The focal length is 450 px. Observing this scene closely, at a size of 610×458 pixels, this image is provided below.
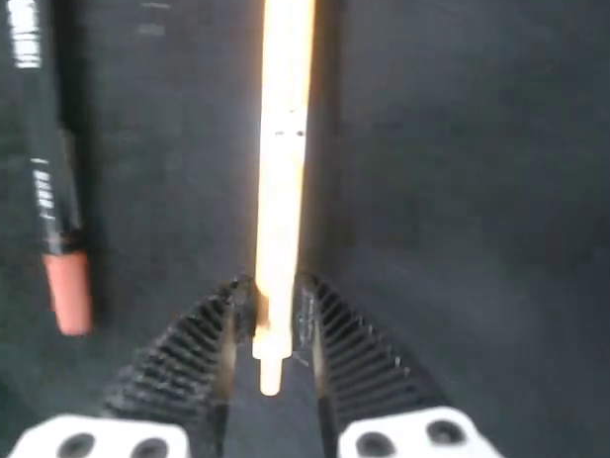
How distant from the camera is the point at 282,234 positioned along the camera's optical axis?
0.385 ft

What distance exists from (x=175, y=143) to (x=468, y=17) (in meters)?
0.087

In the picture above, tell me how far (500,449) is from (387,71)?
0.136 meters

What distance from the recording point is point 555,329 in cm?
14.5

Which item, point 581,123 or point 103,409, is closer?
point 103,409

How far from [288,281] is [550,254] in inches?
3.18

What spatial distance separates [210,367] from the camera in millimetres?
92

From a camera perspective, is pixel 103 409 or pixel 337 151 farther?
pixel 337 151

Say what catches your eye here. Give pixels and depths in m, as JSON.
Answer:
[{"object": "slim orange pen", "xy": [284, 142], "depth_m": 0.110}]

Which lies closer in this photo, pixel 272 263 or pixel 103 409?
pixel 103 409

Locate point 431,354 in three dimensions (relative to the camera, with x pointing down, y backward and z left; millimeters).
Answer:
(42, -150, -42)

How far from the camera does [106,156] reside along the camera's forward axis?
0.131 metres

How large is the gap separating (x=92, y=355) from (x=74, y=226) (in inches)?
1.86

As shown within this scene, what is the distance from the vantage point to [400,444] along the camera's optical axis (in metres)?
0.073

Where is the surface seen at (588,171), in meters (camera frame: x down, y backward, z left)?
(-0.016, -0.129, -0.081)

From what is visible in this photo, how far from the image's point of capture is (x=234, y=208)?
13.5cm

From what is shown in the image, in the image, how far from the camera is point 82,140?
0.130 meters

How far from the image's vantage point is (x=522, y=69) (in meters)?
0.121
